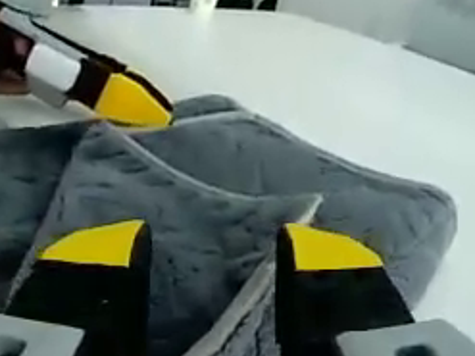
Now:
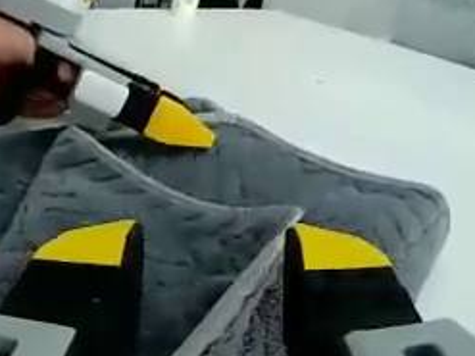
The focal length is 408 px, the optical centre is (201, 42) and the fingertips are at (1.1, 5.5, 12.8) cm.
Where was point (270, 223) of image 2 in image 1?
[292, 213]
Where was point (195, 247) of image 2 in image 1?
[222, 235]
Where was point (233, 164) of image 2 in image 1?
[254, 159]
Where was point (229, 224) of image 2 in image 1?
[254, 213]
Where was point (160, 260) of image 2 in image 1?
[194, 247]
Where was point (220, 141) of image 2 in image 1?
[239, 137]
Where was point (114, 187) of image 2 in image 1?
[144, 179]
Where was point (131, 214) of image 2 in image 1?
[156, 207]
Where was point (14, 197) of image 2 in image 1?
[46, 186]
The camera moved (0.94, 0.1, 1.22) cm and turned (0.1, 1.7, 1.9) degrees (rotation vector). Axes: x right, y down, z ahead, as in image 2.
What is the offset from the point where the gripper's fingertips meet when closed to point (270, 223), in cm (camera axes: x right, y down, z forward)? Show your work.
Match in image 1: (292, 213)
Lens distortion: too large to triangulate
Depth ≈ 17.1 cm
Right of the camera ≈ 3.1 cm
Down from the camera ≈ 8.3 cm
Offset = (right, down, depth) − fingertips = (3.1, 8.3, 17.1) − (1.1, 5.5, 12.8) = (2.0, 2.8, 4.3) cm
Would the fingertips close on that exact spot? no
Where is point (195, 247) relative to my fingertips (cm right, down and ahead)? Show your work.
Match in image 1: (222, 235)
Lens distortion: too large to triangulate
Depth ≈ 16.3 cm
Right of the camera ≈ -0.3 cm
Down from the camera ≈ 9.0 cm
Offset = (right, down, depth) − fingertips = (-0.3, 9.0, 16.3) − (1.1, 5.5, 12.8) = (-1.4, 3.5, 3.5) cm
Would the fingertips close on that exact spot? no
